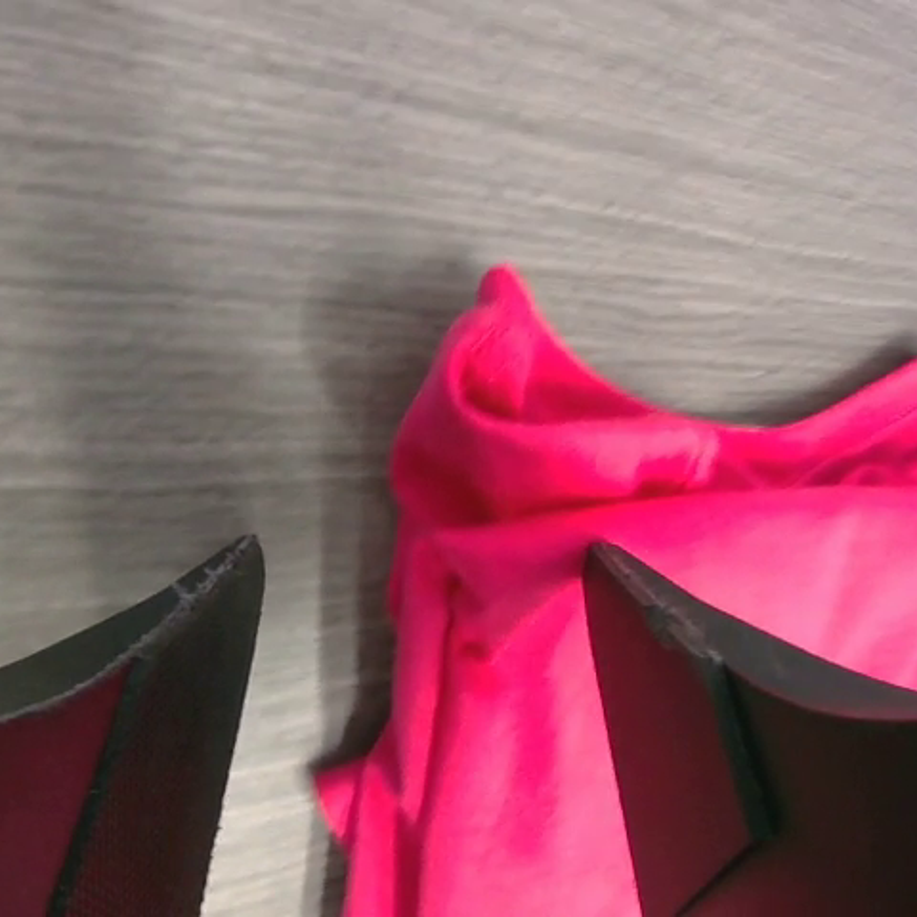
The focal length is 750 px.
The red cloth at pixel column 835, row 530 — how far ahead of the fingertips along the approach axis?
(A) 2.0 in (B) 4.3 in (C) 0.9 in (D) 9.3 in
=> (C)
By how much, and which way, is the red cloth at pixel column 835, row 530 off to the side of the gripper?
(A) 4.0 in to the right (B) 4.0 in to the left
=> (A)
